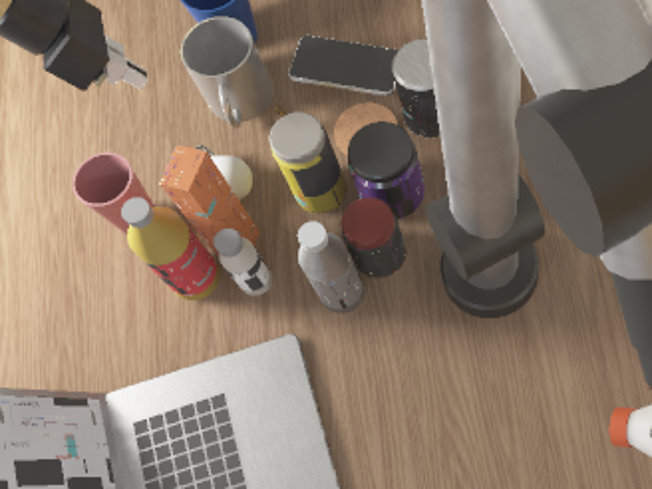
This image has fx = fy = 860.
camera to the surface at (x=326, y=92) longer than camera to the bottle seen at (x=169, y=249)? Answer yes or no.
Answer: Yes.
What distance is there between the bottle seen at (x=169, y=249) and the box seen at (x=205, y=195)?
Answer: 2.9 inches.
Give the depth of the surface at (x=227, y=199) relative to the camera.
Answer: 40.8 inches.
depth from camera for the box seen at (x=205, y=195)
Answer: 38.9 inches.
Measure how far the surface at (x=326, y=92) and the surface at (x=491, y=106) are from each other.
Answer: 22.6 inches.
